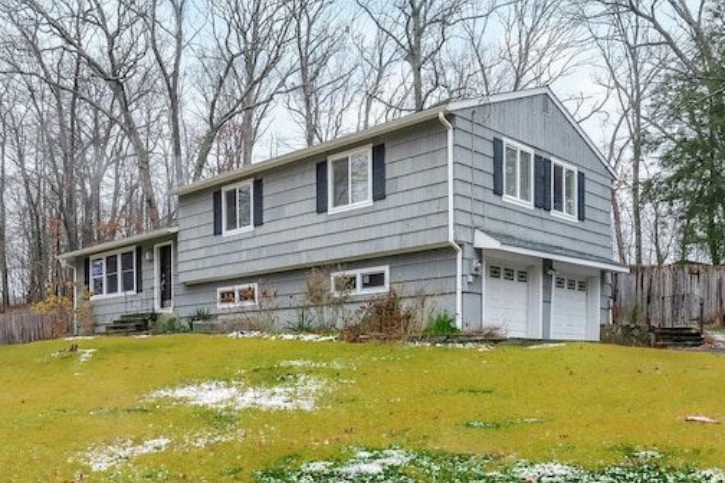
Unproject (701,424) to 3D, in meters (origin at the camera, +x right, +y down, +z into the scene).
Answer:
(2.69, 1.46, 5.49)

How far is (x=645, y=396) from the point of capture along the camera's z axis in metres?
6.68

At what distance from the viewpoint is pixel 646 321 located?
748 inches

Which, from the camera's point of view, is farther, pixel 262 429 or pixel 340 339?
pixel 340 339

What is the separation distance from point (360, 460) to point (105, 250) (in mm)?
18408

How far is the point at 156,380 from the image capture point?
343 inches

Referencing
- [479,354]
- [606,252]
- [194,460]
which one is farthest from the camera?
[606,252]

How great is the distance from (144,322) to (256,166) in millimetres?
5938

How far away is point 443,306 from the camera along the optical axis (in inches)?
474

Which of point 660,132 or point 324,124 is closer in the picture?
point 660,132

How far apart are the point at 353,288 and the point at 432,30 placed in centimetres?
1347

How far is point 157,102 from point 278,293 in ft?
57.0

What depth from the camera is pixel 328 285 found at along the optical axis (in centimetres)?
1324

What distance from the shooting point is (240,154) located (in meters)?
28.8

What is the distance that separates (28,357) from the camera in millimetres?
11849

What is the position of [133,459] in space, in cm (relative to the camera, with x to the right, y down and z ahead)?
(-171, 162, 507)

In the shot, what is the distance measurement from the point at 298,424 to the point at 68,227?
2430 centimetres

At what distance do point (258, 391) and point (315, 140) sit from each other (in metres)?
21.4

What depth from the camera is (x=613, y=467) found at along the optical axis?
4495mm

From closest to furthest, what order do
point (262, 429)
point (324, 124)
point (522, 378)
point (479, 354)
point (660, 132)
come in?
point (262, 429) → point (522, 378) → point (479, 354) → point (660, 132) → point (324, 124)

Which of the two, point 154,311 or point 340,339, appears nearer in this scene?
point 340,339

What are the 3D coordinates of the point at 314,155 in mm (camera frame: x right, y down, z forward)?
(-1012, -1792, 14337)

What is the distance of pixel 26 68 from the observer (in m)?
25.1
